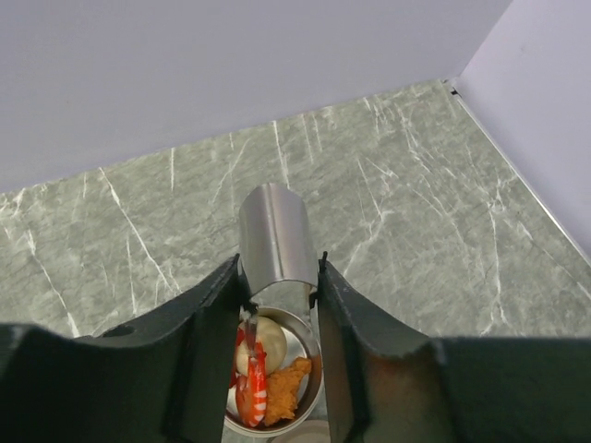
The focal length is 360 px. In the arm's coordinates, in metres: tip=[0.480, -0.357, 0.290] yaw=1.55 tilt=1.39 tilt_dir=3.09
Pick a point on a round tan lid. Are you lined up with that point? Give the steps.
Round tan lid: pixel (310, 428)
Where the gripper would land if it went straight down: (279, 266)
Offset right in the image ≈ 0.071 m
Offset up in the image ≈ -0.060 m
Image right, in the arm's axes = (cos(yaw), sin(yaw)) = (cos(1.55), sin(1.55)) = (0.021, 1.000)
Image up, in the arm's axes = (-sin(yaw), cos(yaw)) = (-1.000, 0.021)
Move = offset right * image right + offset up * image up = 0.071 * (0.021, 1.000) + (-0.060) * (-1.000, 0.021) = (0.061, 0.070) m
Goal = tip + move = (0.480, -0.357) + (0.061, 0.070) = (0.541, -0.287) m
Length of the move = sqrt(0.061^2 + 0.070^2) = 0.093 m
Lined up (within 0.02 m)? 0.093 >= 0.02, so no
